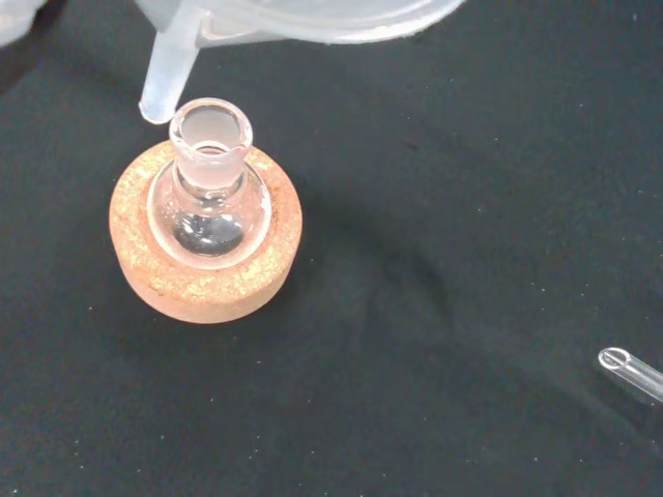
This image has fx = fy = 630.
Question: Distance from camera to the spot at pixel 178,459: does it exceed 130 millimeters? (yes/no)
Answer: Yes.

Question: Tell me the distance between the camera and the spot at pixel 467,426. Measure in millimeters. Digits only.
Answer: 280

Question: How far does the spot at pixel 383,376 lie from the point of view of this shot? Measure in millimeters. Digits only.
Answer: 281

Question: Camera distance of the spot at pixel 7,138? Measure in millimeters. Digits only.
Answer: 287

Question: The spot at pixel 213,313 and the spot at pixel 459,46: which of them is farther from the lens?
Answer: spot at pixel 459,46

Question: please estimate depth for the spot at pixel 57,476
Measure in millimeters. Digits only.
Answer: 240

Question: What distance separates the spot at pixel 178,459 from the spot at pixel 213,313? Measure in millimeters. Digits only.
Answer: 59

Question: What is the true 3D distance from the spot at pixel 459,46 to the spot at pixel 383,376? Measure in millimeters. Digits only.
Answer: 198

